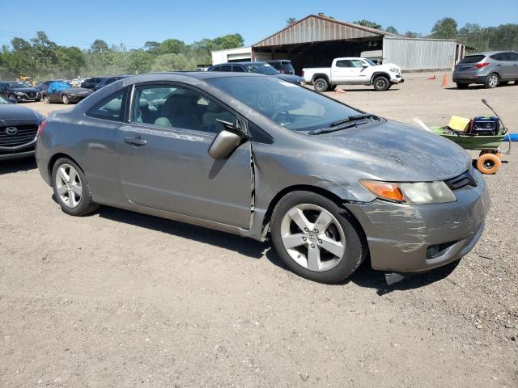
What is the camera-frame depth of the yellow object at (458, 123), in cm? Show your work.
Edges: (448, 121), (467, 125)
Real size across the view ≈ 29.4 cm
Size in the image = √((467 − 448)² + (125 − 121)²) = 19 px
Focal length ≈ 430 px
Distance = focal length × real size / size in the image = 430 × 29.4 / 19 = 665.4 cm
